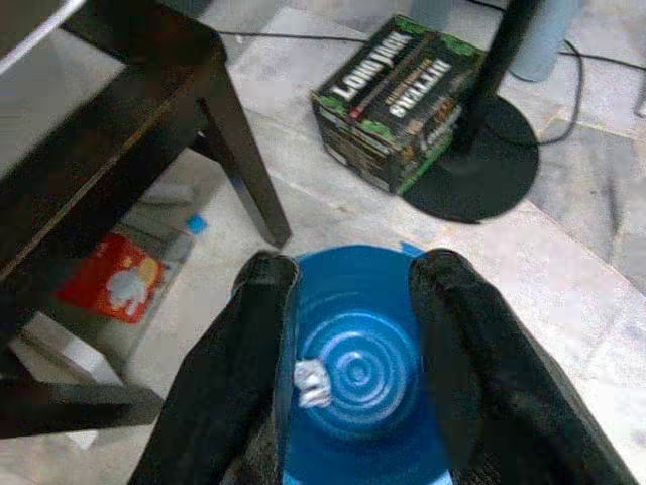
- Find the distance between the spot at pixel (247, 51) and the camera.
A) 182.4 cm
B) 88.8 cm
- B
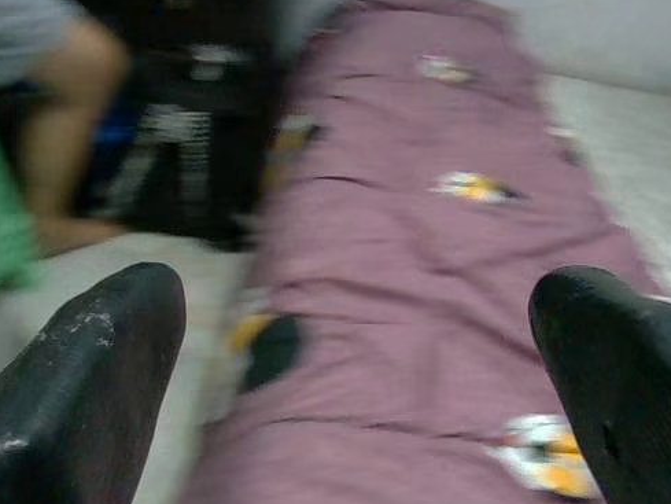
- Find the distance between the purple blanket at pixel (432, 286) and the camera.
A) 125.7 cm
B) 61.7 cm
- B
